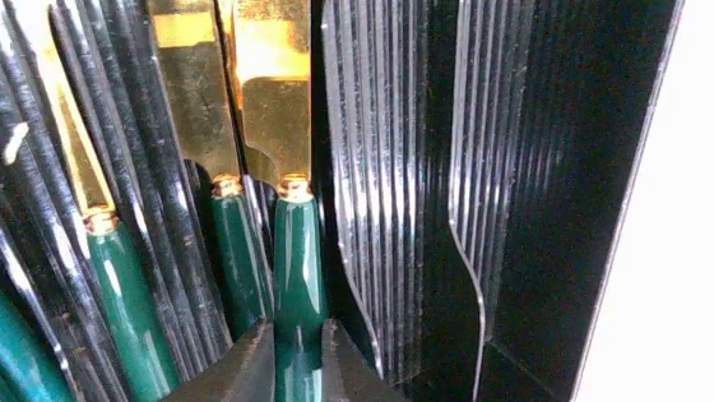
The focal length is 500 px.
Is the gripper's aim off the gold serrated blade at [273, 0] by no more than 4 centimetres? -> no
How far forward until the jaws are level with the gold serrated blade at [273, 0]? Answer in centimetres. -> 3.9
